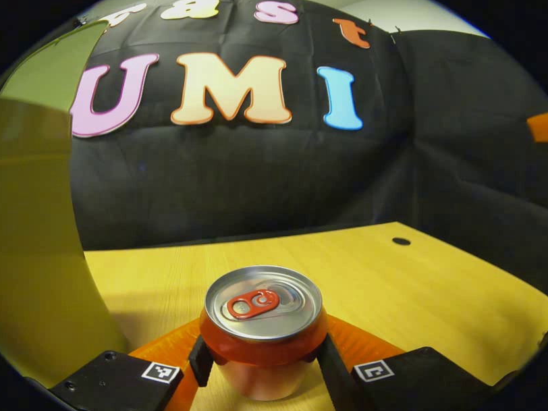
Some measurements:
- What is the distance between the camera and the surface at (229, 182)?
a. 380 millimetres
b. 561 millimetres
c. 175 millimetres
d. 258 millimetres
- b.
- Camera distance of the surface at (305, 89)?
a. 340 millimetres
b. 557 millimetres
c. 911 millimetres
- b.
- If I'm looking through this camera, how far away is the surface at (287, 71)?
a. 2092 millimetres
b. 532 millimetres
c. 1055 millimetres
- b.
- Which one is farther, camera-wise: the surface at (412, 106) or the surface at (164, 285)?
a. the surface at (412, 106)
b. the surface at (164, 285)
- a.
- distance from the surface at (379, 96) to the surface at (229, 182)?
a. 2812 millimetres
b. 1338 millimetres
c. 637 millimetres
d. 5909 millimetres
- c.
